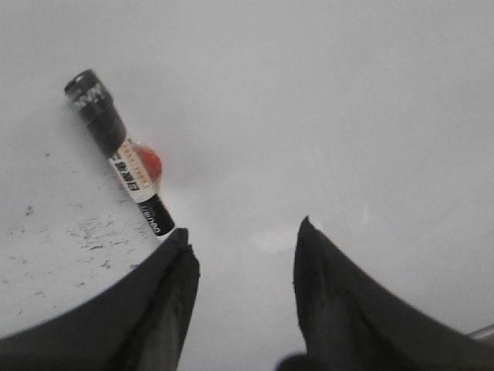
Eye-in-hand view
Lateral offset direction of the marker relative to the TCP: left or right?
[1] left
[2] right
1
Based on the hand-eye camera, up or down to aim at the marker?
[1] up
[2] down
1
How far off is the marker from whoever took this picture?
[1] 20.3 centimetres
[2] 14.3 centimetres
1
